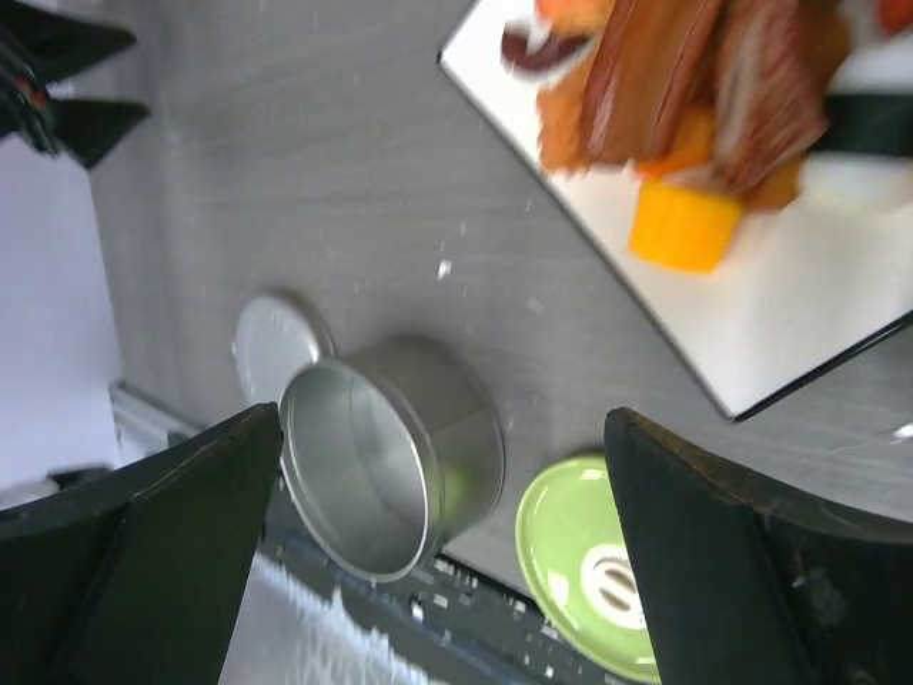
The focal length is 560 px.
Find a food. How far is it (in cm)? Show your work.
Location: (682, 231)
Opposite edges: (637, 218), (730, 239)
Apparent span = √((730 − 637)² + (239 − 218)²) = 95 px
True span ≈ 3.3 cm
Depth = focal length × true span ÷ apparent span = 560 × 3.3 ÷ 95 = 19.5 cm
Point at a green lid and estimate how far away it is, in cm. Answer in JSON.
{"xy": [572, 550], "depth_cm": 29.1}
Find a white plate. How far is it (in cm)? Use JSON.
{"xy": [809, 288], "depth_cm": 19.3}
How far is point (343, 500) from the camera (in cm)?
38.5
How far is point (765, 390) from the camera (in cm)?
20.2
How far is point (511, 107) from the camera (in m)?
0.254
